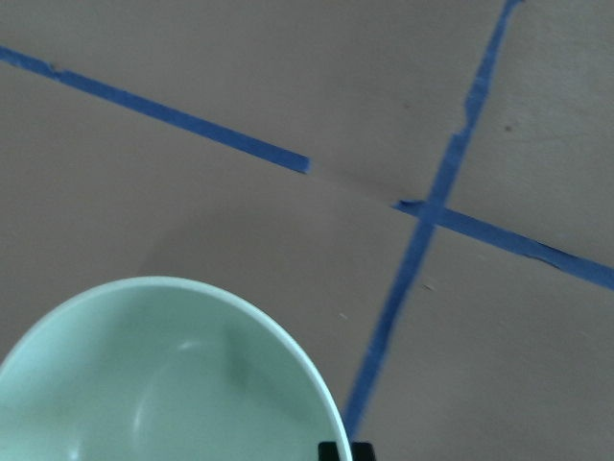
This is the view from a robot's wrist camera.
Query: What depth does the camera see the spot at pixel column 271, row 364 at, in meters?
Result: Around 0.202 m.
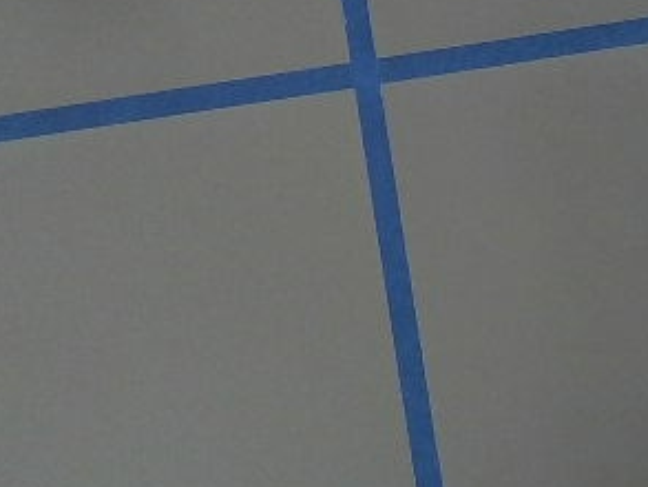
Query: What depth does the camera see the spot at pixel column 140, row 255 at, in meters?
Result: Around 0.404 m.
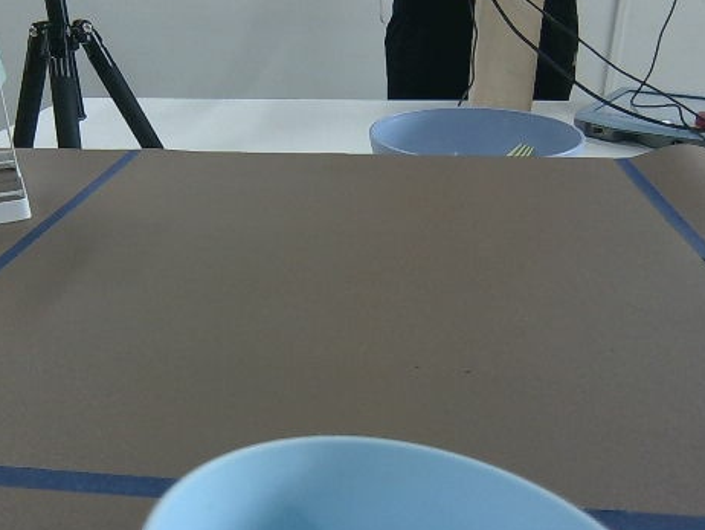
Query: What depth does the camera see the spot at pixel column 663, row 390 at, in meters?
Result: Around 0.295 m.
